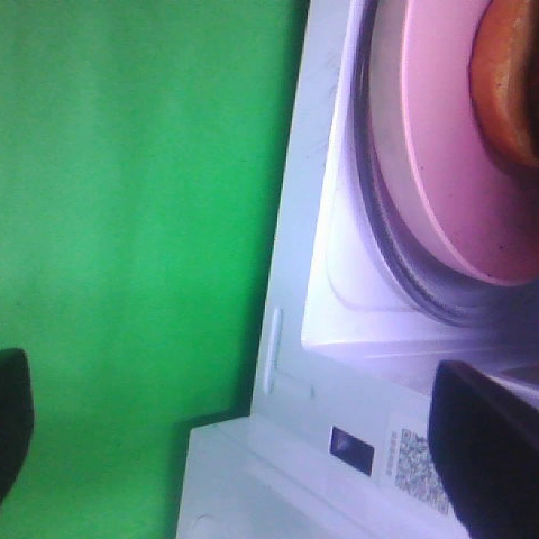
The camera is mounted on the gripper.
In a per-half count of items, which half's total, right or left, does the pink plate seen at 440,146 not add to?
left
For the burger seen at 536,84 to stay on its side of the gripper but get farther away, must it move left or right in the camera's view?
right
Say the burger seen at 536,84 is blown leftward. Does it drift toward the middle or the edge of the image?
the middle
